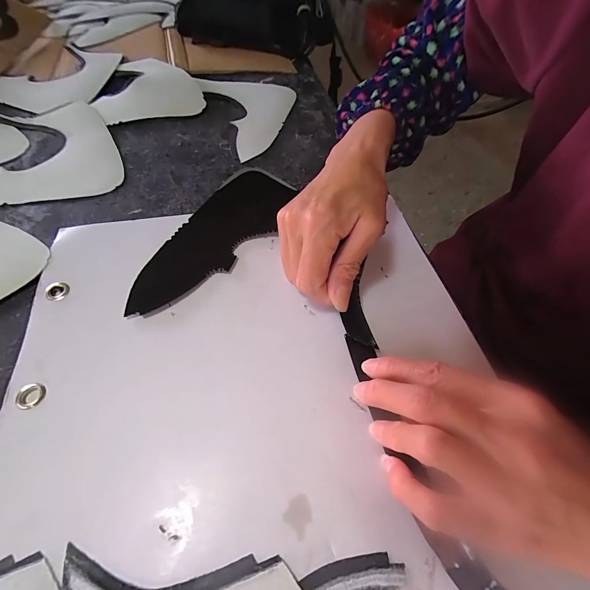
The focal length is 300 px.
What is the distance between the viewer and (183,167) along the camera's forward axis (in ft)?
1.065

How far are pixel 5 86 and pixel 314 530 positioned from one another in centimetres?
61.2

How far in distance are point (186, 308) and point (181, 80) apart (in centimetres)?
37.1

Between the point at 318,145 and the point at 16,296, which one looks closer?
the point at 16,296

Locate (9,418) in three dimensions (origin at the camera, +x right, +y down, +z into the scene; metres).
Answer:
(-0.171, 0.074, 0.180)

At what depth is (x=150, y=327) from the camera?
0.218 metres

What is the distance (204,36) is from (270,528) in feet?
2.113

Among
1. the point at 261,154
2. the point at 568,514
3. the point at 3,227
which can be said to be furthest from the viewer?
the point at 261,154

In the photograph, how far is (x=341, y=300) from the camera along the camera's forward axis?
208mm

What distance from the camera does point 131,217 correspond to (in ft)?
0.914

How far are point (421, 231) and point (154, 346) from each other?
55.62 inches

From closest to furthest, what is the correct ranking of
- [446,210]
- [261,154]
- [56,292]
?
[56,292] < [261,154] < [446,210]

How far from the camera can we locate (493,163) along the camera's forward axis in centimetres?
153.6

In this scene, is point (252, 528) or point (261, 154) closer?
point (252, 528)

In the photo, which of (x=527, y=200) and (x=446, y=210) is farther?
(x=446, y=210)

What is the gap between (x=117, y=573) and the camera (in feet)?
0.468

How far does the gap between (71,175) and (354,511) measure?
1.250 feet

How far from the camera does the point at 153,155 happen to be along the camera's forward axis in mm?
337

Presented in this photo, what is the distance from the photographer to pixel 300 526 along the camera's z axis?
0.155 metres

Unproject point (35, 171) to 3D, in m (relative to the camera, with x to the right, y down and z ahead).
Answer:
(-0.269, -0.128, 0.312)

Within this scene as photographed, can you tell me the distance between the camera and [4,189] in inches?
11.55

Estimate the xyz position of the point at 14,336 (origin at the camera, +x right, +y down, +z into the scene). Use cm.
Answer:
(-19.7, 2.9, 21.1)

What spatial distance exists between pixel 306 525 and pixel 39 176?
39.0 cm
